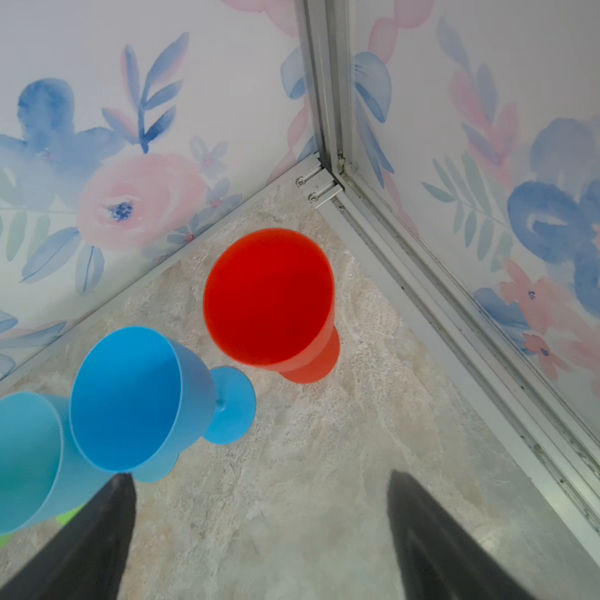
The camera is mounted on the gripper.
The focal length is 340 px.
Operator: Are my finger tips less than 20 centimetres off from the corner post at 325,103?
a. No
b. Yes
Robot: a
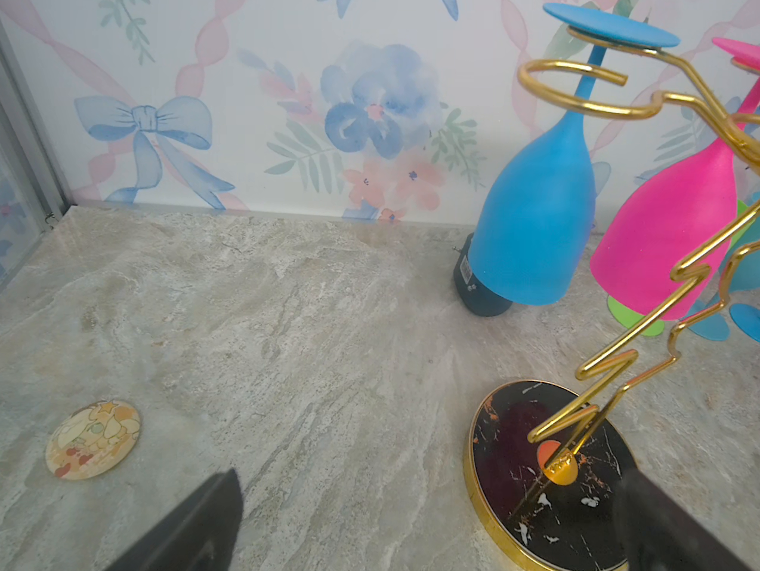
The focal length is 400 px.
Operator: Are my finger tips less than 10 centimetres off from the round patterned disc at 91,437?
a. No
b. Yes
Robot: a
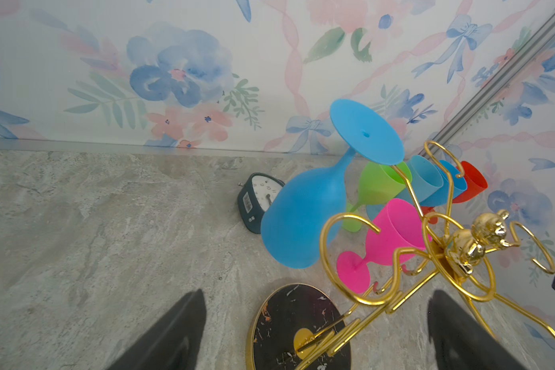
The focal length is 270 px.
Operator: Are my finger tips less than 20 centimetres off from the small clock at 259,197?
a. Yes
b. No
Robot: b
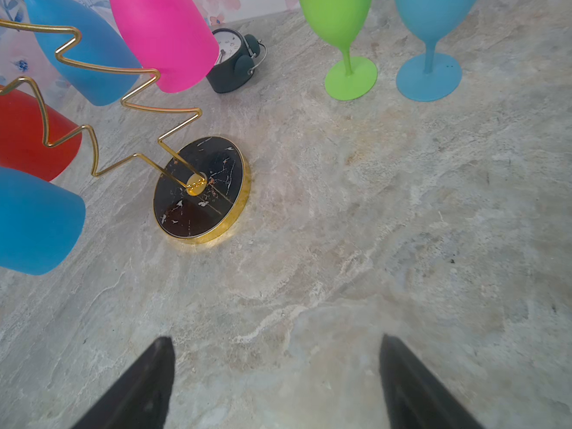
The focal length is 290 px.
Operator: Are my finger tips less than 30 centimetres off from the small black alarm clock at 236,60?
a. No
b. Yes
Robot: a
